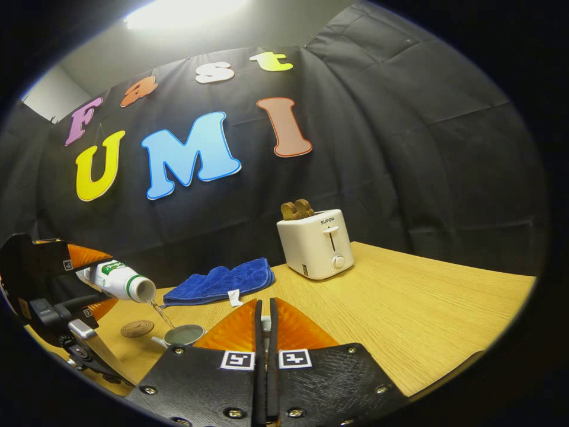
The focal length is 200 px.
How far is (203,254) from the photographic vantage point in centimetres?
59.8

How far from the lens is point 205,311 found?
342 millimetres

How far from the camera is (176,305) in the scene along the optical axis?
37.9 centimetres

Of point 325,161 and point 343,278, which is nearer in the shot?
point 343,278

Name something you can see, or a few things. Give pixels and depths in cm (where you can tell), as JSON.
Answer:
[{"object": "coaster", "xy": [137, 328], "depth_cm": 23.8}, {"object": "tilted bottle", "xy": [117, 280]}, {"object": "white toaster", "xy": [315, 243], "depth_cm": 40.2}, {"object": "folded blue cloth", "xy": [221, 279], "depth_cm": 44.1}, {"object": "teapot lid", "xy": [265, 324]}]

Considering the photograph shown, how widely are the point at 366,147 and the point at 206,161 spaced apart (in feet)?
1.95

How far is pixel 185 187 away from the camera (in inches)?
23.58

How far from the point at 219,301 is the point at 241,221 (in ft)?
1.06

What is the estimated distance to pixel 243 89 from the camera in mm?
704

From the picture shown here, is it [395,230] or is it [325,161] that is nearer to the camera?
[395,230]

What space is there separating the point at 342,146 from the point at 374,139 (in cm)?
14.8

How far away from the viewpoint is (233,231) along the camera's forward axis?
627 mm

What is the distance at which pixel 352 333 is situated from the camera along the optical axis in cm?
18.9

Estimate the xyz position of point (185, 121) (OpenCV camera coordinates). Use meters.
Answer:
(-0.396, -0.443, 0.626)

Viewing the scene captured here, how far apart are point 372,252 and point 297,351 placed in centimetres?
49.1

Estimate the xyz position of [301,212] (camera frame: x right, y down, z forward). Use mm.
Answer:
(46, -5, 504)

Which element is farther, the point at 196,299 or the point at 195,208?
the point at 195,208

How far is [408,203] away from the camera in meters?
0.52
